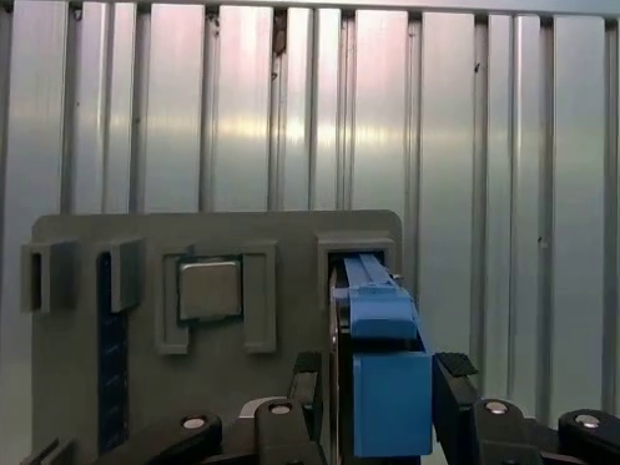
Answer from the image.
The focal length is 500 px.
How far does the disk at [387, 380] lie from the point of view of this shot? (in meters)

Around 0.126 meters.

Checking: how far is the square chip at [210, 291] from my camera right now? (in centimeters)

The square chip at [210, 291] sits about 26.7 centimeters away.

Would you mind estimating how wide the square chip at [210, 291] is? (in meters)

Something like 0.033 meters.

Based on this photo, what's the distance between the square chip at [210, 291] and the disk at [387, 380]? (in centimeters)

16.4 centimeters

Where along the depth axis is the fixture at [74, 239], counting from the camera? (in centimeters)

Looks like 27.3 centimeters.

